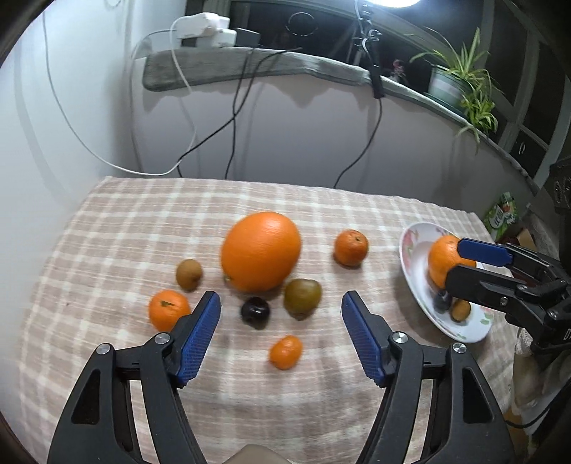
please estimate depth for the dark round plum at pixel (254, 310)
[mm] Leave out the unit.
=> 165
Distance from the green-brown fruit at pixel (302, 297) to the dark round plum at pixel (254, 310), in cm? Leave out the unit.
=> 4.1
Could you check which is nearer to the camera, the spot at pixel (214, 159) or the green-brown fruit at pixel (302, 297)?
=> green-brown fruit at pixel (302, 297)
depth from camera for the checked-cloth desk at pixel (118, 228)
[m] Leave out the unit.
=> 0.215
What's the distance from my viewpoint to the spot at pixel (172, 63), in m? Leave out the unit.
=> 0.264
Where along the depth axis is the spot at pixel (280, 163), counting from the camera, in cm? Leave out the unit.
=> 46.0
